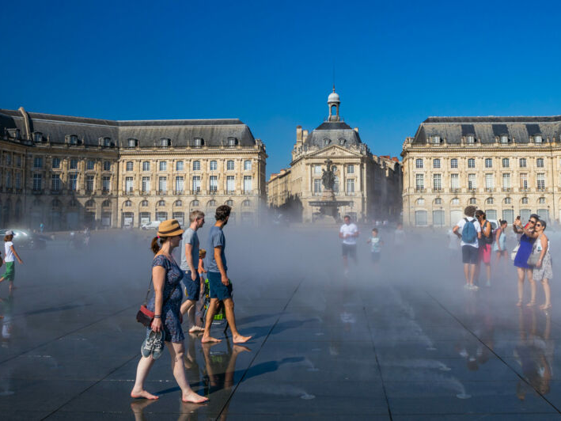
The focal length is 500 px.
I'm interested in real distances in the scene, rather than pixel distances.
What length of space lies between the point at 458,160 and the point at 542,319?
2802 inches

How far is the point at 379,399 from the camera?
517 cm

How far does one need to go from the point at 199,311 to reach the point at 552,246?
79.0 ft

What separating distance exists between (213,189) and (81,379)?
245 feet

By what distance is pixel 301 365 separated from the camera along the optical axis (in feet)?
21.2

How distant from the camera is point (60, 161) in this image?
77.4 m

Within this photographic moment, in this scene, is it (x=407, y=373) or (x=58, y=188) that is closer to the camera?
(x=407, y=373)

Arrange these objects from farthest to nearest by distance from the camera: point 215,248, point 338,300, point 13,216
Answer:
point 13,216 → point 338,300 → point 215,248

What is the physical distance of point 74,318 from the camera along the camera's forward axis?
989 centimetres

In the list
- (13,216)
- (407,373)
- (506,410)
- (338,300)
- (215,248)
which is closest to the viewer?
(506,410)

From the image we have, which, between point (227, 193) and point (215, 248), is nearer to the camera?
point (215, 248)

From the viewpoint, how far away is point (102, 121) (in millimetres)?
82321

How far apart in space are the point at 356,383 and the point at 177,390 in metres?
2.00

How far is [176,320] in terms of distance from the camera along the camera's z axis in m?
5.41

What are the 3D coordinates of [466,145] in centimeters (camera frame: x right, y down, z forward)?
(2858, -1006, 7487)

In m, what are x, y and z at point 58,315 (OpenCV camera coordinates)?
(-4.26, 2.03, 10.25)

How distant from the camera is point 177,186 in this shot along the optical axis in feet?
264

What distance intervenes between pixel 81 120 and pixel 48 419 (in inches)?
3265

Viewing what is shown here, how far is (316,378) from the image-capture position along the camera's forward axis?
5.90 meters

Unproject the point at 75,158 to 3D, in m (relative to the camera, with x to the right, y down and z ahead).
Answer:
(-30.18, -7.70, 78.24)

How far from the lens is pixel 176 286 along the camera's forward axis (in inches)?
216

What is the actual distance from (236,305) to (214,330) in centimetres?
232

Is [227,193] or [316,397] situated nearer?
[316,397]
